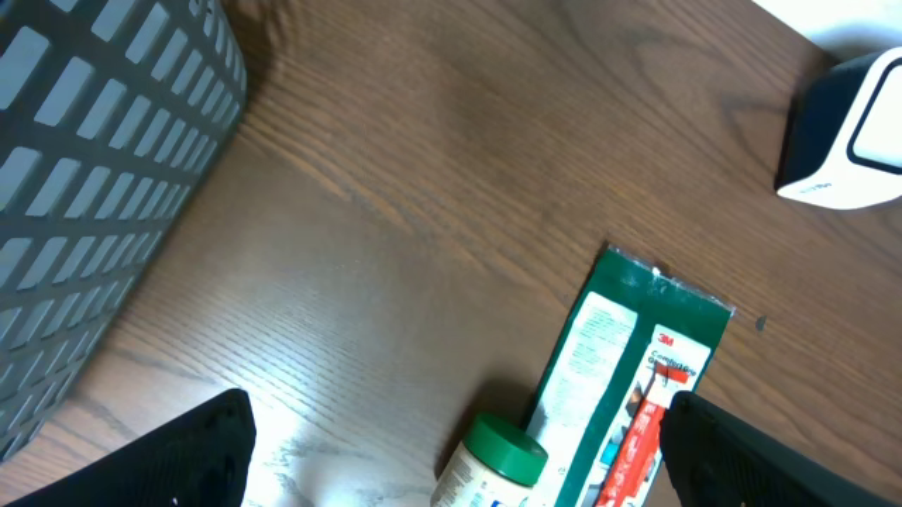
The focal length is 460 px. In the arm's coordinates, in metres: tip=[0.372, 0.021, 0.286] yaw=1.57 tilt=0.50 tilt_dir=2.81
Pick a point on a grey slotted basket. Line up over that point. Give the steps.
Grey slotted basket: pixel (123, 76)
Where the gripper would land: (390, 298)
Error right in the picture ≈ -0.118 m
Error up in the picture ≈ 0.107 m
Picture right, in the arm's axes = (cos(yaw), sin(yaw)) = (cos(1.57), sin(1.57)) = (0.001, 1.000)
Picture up, in the arm's axes = (-sin(yaw), cos(yaw)) = (-1.000, 0.001)
Move = error right * picture right + error up * picture up = -0.118 * (0.001, 1.000) + 0.107 * (-1.000, 0.001) = (-0.107, -0.118) m
New position = tip + move = (0.372, 0.021) + (-0.107, -0.118) = (0.265, -0.097) m
Length of the move = sqrt((-0.107)^2 + (-0.118)^2) = 0.159 m
Lined up to begin with (within 0.02 m)? 0.159 >= 0.02, so no
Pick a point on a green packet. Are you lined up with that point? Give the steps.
Green packet: pixel (646, 323)
Where the gripper would land: (390, 298)
Error right in the picture ≈ 0.227 m
Error up in the picture ≈ -0.023 m
Picture right, in the arm's axes = (cos(yaw), sin(yaw)) = (cos(1.57), sin(1.57)) = (0.001, 1.000)
Picture up, in the arm's axes = (-sin(yaw), cos(yaw)) = (-1.000, 0.001)
Move = error right * picture right + error up * picture up = 0.227 * (0.001, 1.000) + (-0.023) * (-1.000, 0.001) = (0.023, 0.227) m
New position = tip + move = (0.372, 0.021) + (0.023, 0.227) = (0.395, 0.248) m
Length of the move = sqrt(0.023^2 + 0.227^2) = 0.228 m
Lined up (within 0.02 m)? 0.228 >= 0.02, so no
